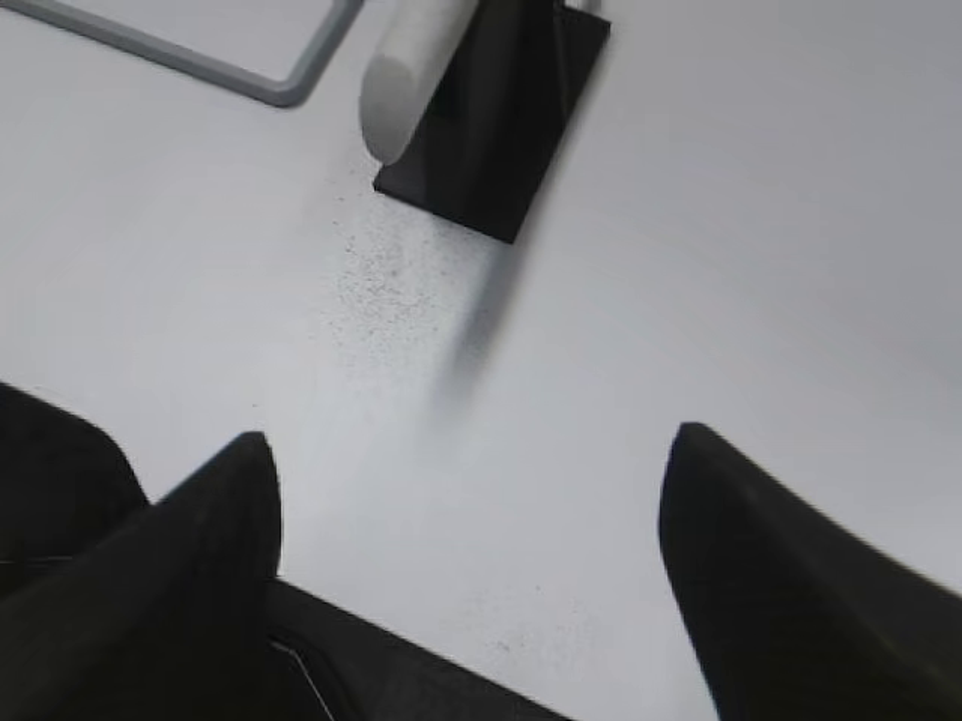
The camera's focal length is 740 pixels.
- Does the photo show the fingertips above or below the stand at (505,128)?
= below
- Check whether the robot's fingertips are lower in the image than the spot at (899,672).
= no
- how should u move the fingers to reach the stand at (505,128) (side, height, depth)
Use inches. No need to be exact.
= right: 1, up: 0, forward: 11
